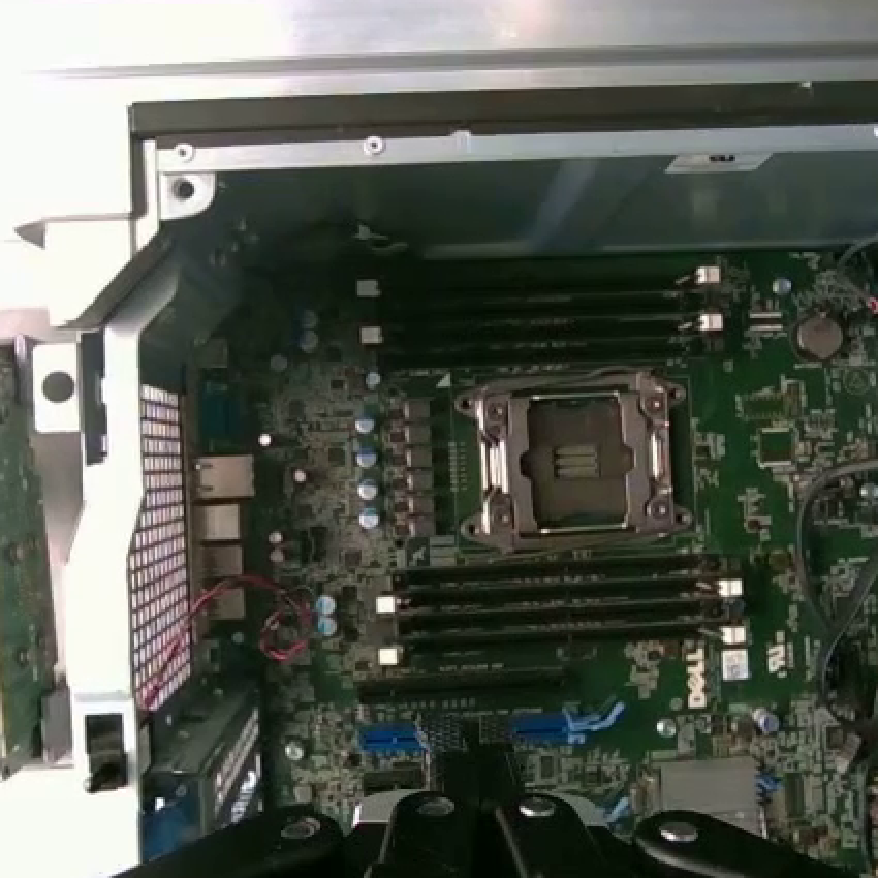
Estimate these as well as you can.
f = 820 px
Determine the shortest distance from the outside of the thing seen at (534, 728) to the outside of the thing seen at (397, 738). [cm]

4

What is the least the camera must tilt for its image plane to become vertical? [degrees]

87

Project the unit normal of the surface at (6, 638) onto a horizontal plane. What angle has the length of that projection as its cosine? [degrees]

3

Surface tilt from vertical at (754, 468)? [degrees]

89

